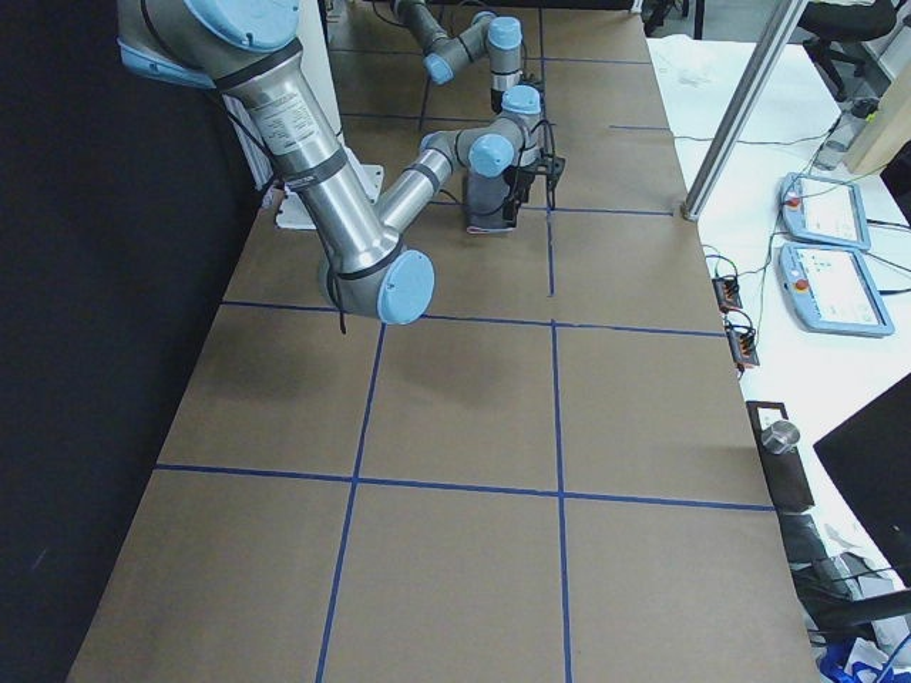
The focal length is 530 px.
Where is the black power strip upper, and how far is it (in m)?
(726, 288), 1.380 m
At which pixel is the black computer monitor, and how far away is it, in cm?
(869, 454), 88.3 cm
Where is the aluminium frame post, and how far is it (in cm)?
(732, 137), 121.3 cm
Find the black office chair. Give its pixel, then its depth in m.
(834, 33), 3.058 m
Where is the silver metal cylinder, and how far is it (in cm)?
(782, 437), 109.2 cm
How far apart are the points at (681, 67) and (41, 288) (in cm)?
223.3
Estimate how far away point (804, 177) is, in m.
1.687
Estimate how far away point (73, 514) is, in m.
0.951
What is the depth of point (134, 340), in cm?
108.1
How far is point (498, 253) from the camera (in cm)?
136.6
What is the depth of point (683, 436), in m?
1.077
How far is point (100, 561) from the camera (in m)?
1.041
